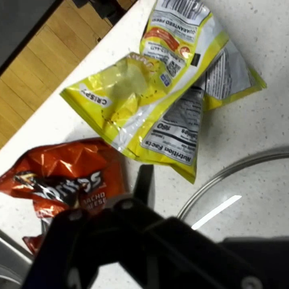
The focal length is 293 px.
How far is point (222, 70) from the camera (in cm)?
22.9
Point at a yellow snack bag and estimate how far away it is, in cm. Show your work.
Location: (159, 96)
Opposite edges: (115, 148), (229, 40)
Size in pixels = √((229 - 115)² + (148 - 40)²) = 157 px
Physical size ≈ 12.4 cm
Distance from the camera = focal length · physical size / size in pixels = 293 · 12.4 / 157 = 23.1 cm
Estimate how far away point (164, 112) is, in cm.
21.7
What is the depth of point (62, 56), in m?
1.148
